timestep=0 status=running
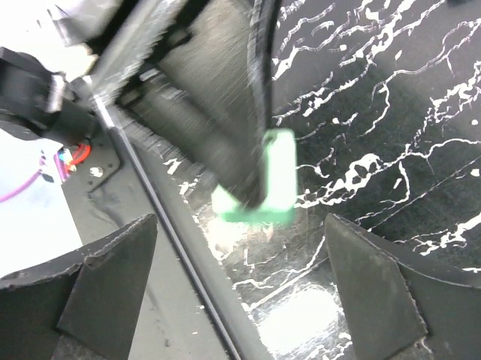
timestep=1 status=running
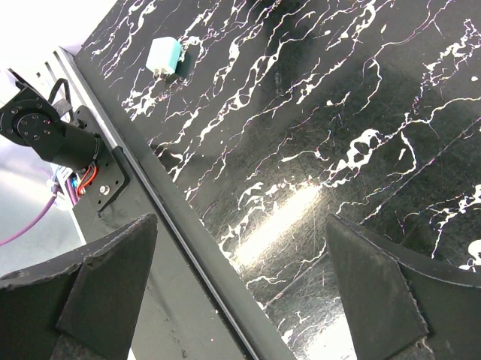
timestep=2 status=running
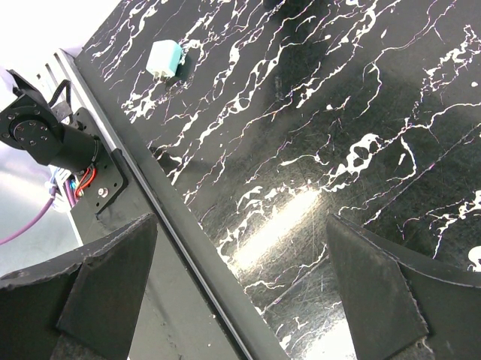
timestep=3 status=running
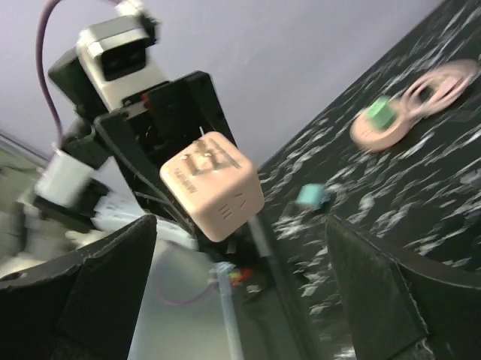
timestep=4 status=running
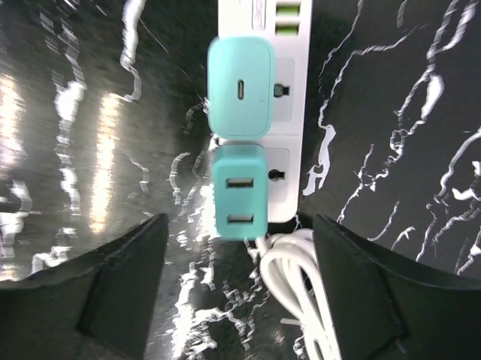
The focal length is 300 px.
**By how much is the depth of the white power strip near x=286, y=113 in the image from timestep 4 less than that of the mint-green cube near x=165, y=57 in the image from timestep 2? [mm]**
246 mm

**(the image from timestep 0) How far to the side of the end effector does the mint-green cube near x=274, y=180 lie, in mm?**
right: 16 mm

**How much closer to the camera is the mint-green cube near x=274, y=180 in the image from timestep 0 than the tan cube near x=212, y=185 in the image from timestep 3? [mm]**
68 mm

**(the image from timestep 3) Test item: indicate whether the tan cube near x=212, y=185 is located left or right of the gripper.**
left

